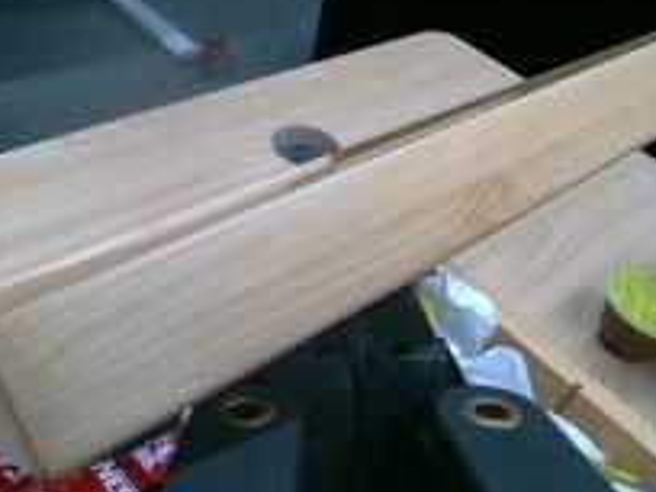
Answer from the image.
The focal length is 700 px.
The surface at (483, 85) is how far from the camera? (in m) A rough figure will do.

0.61m

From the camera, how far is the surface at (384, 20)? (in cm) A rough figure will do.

143cm

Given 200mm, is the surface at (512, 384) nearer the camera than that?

No

